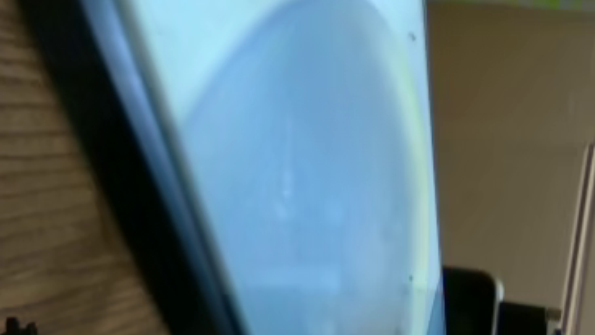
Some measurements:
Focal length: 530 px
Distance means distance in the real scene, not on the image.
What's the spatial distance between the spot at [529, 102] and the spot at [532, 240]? Roughly 23 cm.
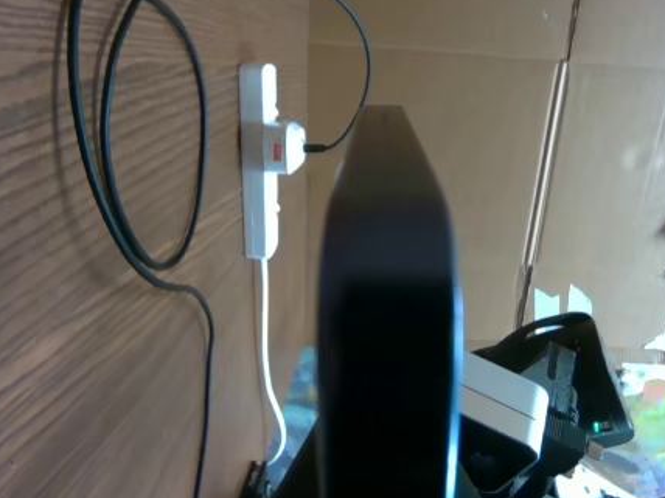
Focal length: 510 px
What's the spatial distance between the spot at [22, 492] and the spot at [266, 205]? Roughly 36 cm.
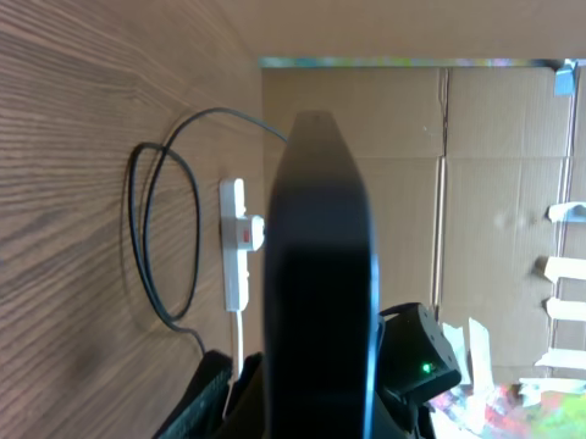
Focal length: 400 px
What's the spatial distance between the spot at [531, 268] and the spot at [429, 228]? Roughly 29 cm.
